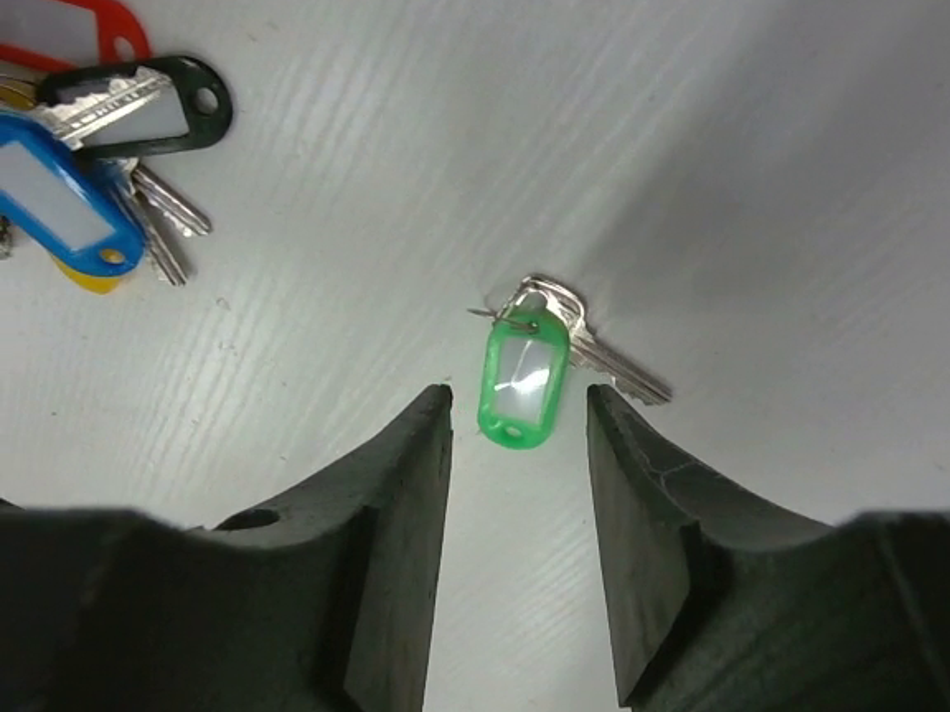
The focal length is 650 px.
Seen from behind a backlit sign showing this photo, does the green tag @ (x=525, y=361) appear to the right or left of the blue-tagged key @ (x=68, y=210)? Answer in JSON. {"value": "left"}
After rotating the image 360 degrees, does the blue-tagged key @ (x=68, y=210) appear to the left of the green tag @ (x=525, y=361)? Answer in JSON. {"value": "yes"}
